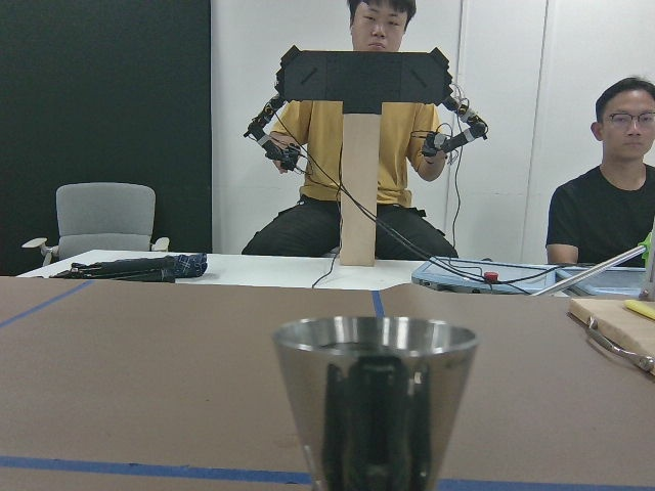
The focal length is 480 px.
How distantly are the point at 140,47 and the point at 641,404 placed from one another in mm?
2445

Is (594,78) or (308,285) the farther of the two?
(594,78)

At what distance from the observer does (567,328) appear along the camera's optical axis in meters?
0.536

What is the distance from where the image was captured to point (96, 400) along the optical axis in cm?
35.5

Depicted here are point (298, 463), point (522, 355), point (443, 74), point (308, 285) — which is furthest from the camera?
point (443, 74)

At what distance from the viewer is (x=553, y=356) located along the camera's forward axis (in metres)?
0.458

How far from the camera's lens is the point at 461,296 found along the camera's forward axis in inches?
25.76

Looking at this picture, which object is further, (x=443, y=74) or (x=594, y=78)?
(x=594, y=78)

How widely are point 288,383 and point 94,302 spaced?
1.522ft

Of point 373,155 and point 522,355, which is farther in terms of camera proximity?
point 373,155

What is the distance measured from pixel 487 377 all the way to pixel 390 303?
21.3cm

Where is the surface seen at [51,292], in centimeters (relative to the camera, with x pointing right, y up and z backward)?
(-36.3, -5.8, -62.4)

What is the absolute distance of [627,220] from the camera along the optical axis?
1.549m

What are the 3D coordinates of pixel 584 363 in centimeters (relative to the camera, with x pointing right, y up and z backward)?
(24.0, -10.8, -44.3)

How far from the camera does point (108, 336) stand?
47.9cm

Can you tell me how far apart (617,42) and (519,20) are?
50.7 centimetres

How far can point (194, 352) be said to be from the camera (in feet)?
1.467

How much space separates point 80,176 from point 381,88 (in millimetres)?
1789

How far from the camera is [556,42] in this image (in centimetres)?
237.7

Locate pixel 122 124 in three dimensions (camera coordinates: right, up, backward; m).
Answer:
(-1.001, 0.603, -2.313)

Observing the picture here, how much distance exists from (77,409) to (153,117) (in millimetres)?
2213

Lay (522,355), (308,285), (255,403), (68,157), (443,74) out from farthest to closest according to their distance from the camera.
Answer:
(68,157), (443,74), (308,285), (522,355), (255,403)

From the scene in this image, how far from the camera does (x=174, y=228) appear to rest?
2.409m
